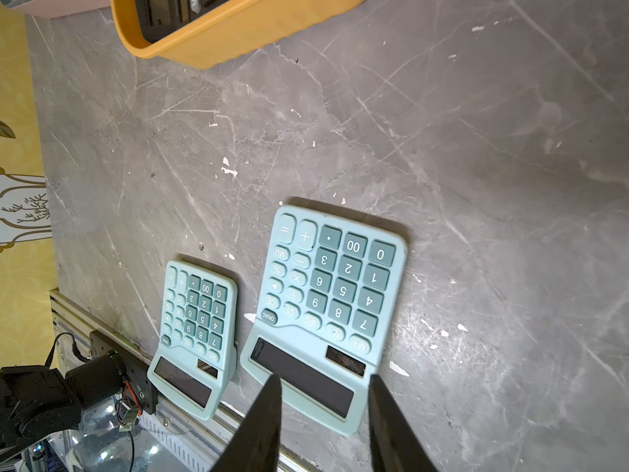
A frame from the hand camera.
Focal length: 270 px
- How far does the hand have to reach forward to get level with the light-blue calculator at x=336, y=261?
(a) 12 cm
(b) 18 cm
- (a) 12 cm
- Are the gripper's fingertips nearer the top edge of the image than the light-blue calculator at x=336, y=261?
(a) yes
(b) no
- (b) no
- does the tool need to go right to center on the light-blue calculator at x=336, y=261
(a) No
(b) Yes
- (b) Yes
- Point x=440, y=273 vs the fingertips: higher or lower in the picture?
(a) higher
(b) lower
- (a) higher
